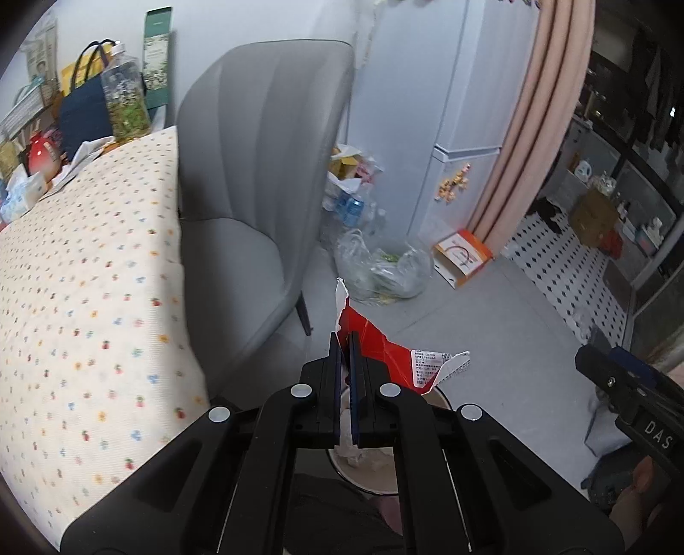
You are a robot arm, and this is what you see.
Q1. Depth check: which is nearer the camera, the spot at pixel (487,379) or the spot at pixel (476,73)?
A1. The spot at pixel (476,73).

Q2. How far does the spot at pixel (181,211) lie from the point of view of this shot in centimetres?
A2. Around 63.4 cm.

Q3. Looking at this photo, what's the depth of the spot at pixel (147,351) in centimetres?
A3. Around 13.5 cm.

